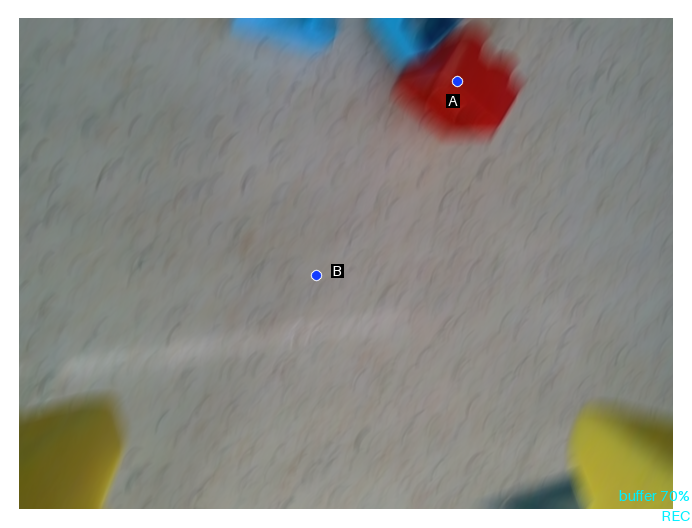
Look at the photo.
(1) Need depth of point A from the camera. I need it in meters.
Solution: 0.152 m
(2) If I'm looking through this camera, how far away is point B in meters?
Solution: 0.187 m
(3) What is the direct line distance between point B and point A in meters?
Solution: 0.090 m
